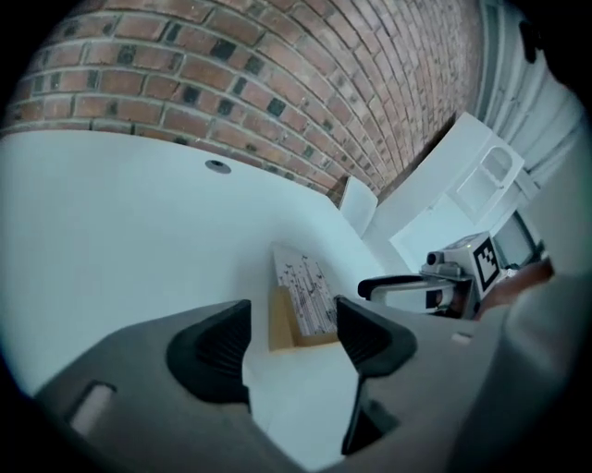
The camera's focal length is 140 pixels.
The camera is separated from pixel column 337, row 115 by 14.1 inches.
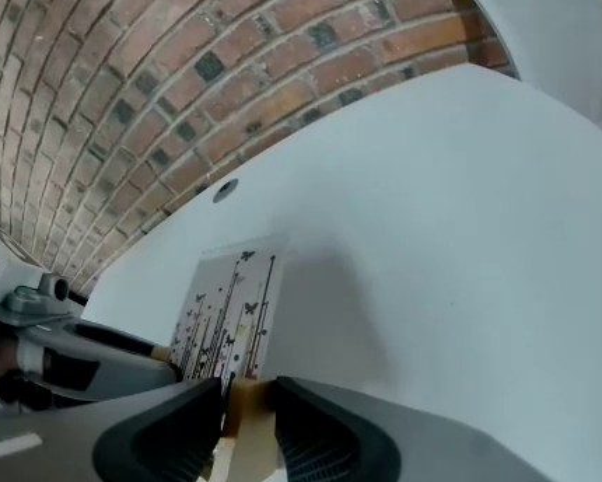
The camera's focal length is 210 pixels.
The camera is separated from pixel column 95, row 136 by 11.9 inches.
